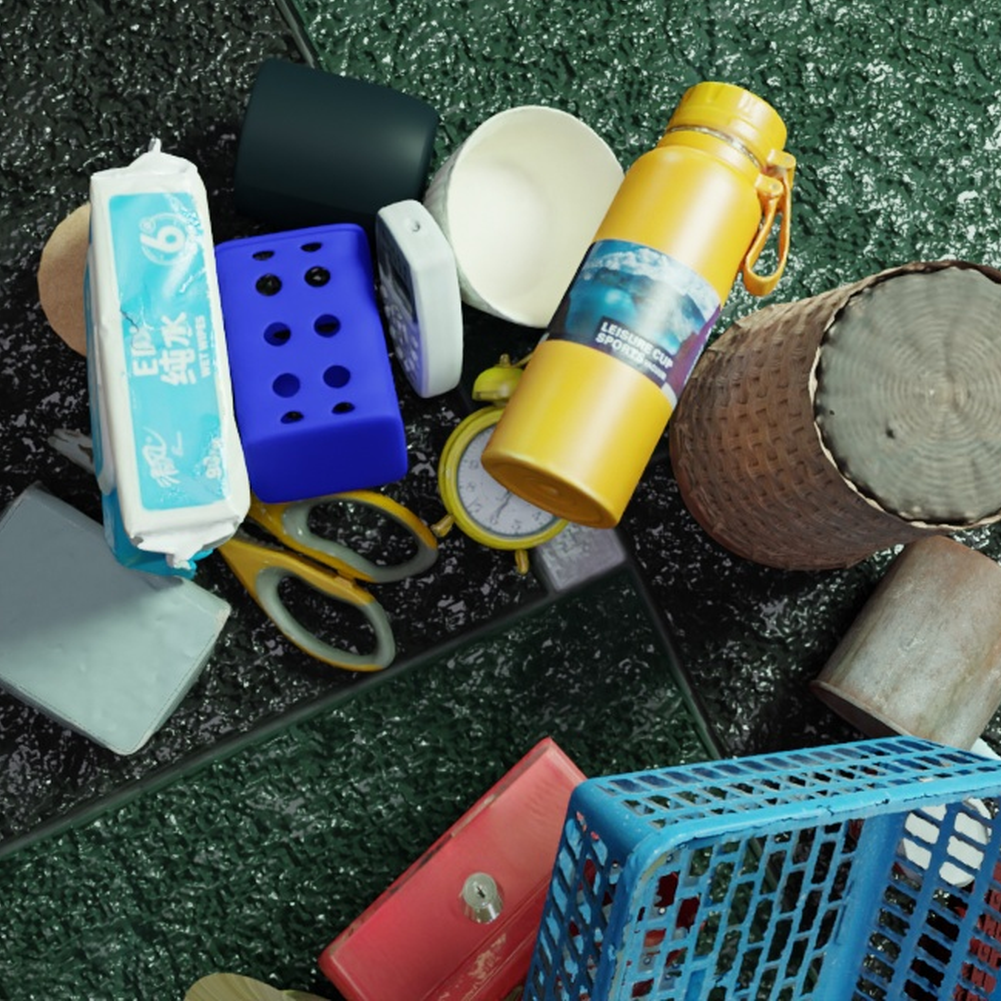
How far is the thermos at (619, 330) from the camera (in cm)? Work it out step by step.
Opposite edges: (768, 103), (552, 512)
Actual span across the view ~ 23.7 cm
Apparent span = sqrt((768 - 552)**2 + (512 - 103)**2) = 463 px
Focal length ~ 1420 px
Distance from the camera = focal length * actual span / apparent span = 1420 * 23.7 / 463 = 72.7 cm
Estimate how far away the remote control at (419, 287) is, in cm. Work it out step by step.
Opposite edges: (408, 200), (432, 397)
Actual span across the view ~ 10.5 cm
Apparent span = sqrt((432 - 408)**2 + (397 - 200)**2) = 198 px
Distance from the camera = focal length * actual span / apparent span = 1420 * 10.5 / 198 = 75.3 cm
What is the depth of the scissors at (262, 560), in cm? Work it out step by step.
Opposite edges: (55, 432), (403, 580)
Actual span across the view ~ 20.5 cm
Apparent span = sqrt((403 - 55)**2 + (580 - 432)**2) = 378 px
Distance from the camera = focal length * actual span / apparent span = 1420 * 20.5 / 378 = 77.0 cm
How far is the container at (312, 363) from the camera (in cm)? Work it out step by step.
Opposite edges: (284, 231), (330, 495)
Actual span across the view ~ 13.8 cm
Apparent span = sqrt((330 - 284)**2 + (495 - 231)**2) = 268 px
Distance from the camera = focal length * actual span / apparent span = 1420 * 13.8 / 268 = 73.1 cm
